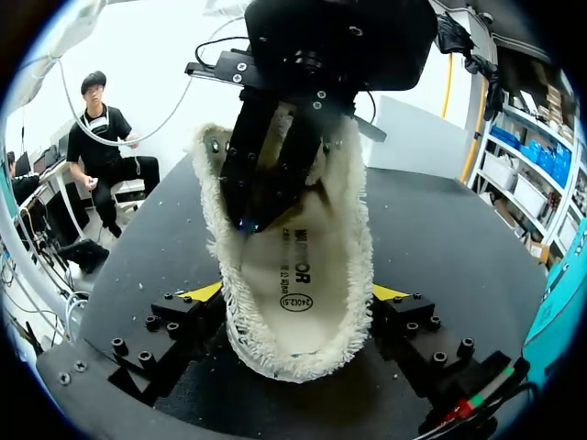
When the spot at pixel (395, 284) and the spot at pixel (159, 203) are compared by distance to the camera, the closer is the spot at pixel (395, 284).
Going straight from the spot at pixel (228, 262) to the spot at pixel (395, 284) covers 126 millimetres.
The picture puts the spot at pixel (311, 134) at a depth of 104 millimetres.
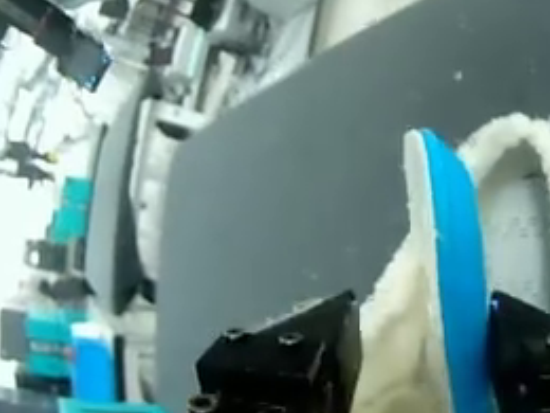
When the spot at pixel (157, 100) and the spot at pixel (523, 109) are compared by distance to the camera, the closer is the spot at pixel (523, 109).
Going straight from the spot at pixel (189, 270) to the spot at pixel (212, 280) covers 81 millimetres.
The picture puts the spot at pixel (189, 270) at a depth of 534 millimetres.
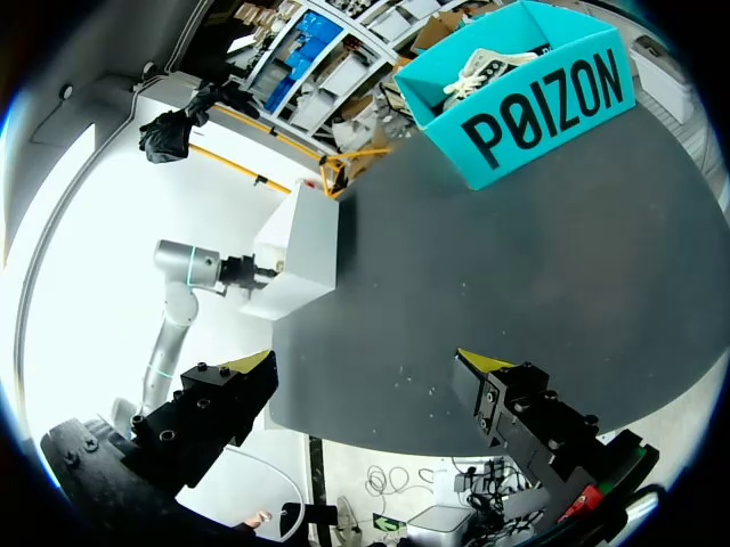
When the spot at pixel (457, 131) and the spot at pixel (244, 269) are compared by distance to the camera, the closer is the spot at pixel (457, 131).
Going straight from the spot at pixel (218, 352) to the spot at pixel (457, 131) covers 1637 millimetres.
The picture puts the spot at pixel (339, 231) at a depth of 656 millimetres.
